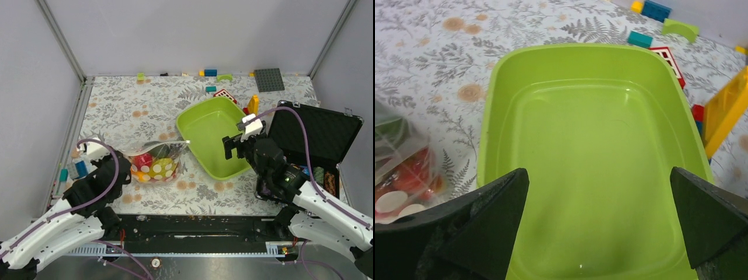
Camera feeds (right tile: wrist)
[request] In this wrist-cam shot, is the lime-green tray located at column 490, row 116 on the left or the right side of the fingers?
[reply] My answer: left.
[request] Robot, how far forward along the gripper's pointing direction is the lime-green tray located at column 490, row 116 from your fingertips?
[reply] It's 150 millimeters.
